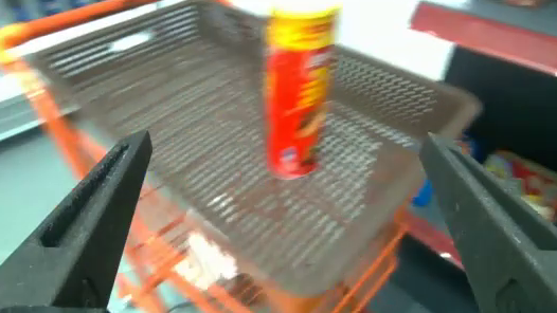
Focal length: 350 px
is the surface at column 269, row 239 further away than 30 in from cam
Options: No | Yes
No
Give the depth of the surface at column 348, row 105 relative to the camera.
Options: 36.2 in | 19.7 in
19.7 in
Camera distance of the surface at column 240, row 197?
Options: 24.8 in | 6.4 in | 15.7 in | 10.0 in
15.7 in
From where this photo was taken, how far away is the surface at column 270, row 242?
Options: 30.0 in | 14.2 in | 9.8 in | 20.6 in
14.2 in
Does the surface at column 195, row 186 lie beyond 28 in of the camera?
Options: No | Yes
No
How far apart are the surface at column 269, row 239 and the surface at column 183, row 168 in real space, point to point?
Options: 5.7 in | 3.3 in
5.7 in
